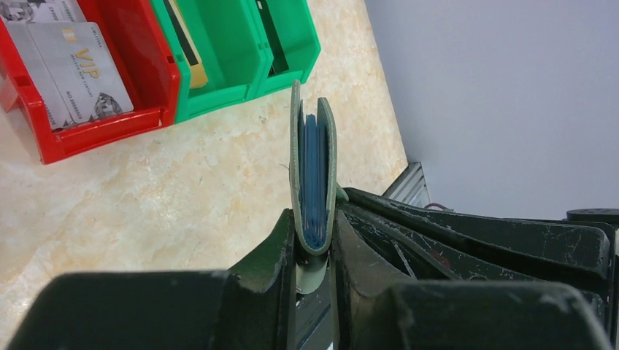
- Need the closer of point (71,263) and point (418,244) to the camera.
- Point (418,244).
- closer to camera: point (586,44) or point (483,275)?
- Point (483,275).
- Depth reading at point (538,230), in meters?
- ~0.149 m.
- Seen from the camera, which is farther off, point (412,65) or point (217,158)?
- Point (412,65).
